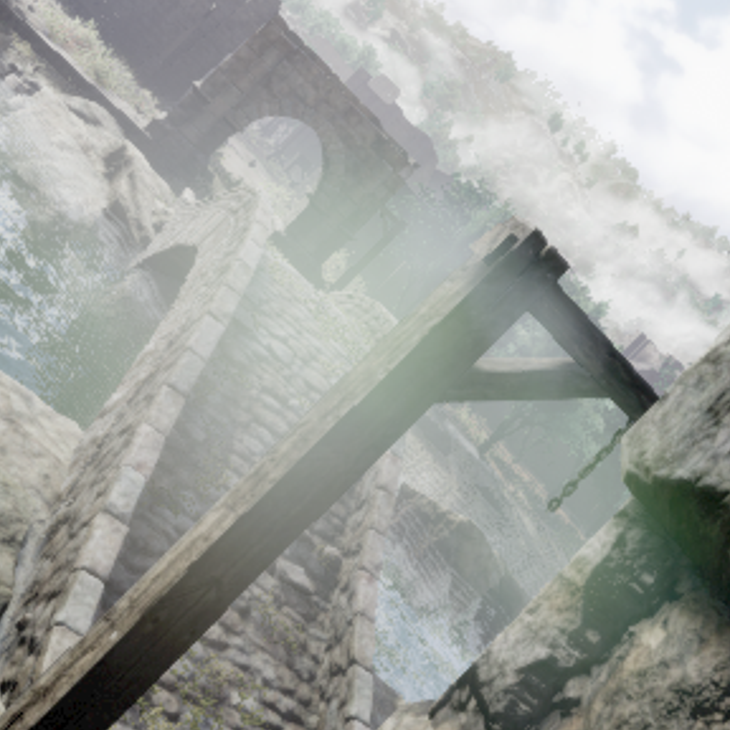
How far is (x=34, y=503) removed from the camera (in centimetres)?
1085

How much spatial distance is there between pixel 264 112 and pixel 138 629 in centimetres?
2681

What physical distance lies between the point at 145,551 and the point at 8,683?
7.91 ft

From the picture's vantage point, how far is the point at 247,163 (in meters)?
47.0

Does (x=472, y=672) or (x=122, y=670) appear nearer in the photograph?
(x=472, y=672)

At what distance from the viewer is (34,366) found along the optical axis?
54.2ft

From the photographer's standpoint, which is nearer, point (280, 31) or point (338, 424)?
point (338, 424)

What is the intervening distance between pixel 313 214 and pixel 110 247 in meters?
9.88

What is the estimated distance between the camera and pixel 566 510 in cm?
5472

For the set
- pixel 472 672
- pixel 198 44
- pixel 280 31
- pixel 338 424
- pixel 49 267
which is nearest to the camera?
pixel 472 672

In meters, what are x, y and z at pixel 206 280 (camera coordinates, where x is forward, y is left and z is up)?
(13.93, 2.49, 1.51)

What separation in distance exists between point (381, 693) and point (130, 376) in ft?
19.0

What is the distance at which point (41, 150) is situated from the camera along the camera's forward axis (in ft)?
72.8

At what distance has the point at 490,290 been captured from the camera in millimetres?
3691

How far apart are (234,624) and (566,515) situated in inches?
1721

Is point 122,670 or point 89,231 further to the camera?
point 89,231

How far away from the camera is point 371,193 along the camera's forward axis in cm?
3026

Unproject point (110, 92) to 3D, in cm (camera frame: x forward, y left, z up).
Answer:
(2874, 864, 959)

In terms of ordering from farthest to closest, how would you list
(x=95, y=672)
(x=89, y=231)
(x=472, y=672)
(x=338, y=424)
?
(x=89, y=231) > (x=95, y=672) > (x=338, y=424) > (x=472, y=672)

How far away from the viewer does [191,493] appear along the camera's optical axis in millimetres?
11632

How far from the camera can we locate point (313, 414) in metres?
4.03

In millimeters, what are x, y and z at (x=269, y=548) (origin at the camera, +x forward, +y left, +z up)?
(4019, 384, -779)

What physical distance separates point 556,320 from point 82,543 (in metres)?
7.00
